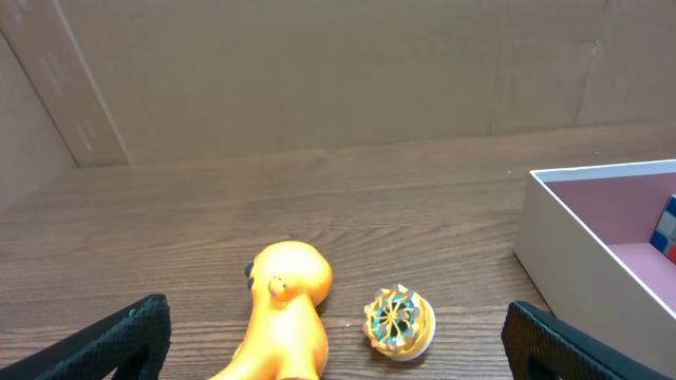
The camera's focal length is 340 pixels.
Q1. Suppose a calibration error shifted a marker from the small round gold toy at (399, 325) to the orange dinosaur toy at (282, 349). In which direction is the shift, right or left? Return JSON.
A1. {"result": "left"}

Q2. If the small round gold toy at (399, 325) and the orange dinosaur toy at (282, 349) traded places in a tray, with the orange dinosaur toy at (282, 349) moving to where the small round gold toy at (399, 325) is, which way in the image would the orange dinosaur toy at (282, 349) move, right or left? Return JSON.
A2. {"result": "right"}

